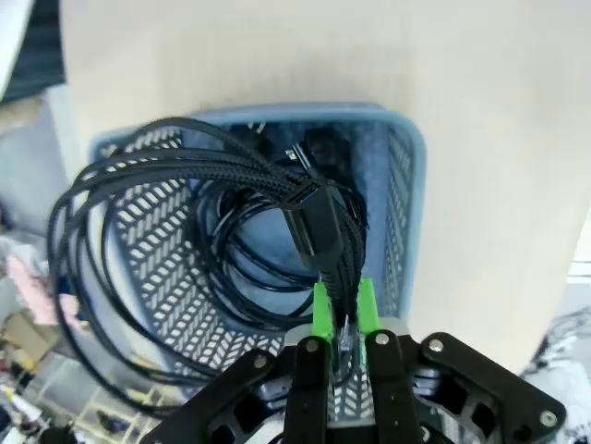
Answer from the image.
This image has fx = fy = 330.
(1) From pixel x=518, y=366, how far is pixel x=335, y=213?
A: 175 cm B: 46 cm C: 90 cm
Solution: B: 46 cm
(2) Camera distance of pixel x=472, y=260?
A: 32 cm B: 17 cm C: 9 cm D: 4 cm
Solution: A: 32 cm
(3) Please tell me the depth of pixel x=187, y=182 as seen from the camera.
A: 34 cm B: 51 cm
Solution: A: 34 cm
(4) Seen from the camera, which is farther off, pixel x=518, y=366 or pixel x=259, y=19?
A: pixel x=259, y=19 B: pixel x=518, y=366
Solution: B: pixel x=518, y=366
(5) Say whether pixel x=335, y=213 is located less than 5 cm from the camera that shot this.
A: Yes B: No
Solution: B: No
(6) Is pixel x=132, y=265 more remote from the camera than pixel x=211, y=405?
A: No B: Yes
Solution: B: Yes
(7) How far apart are pixel x=187, y=182 and pixel x=211, y=405 in real space, point to point?
A: 28 cm B: 62 cm
Solution: A: 28 cm
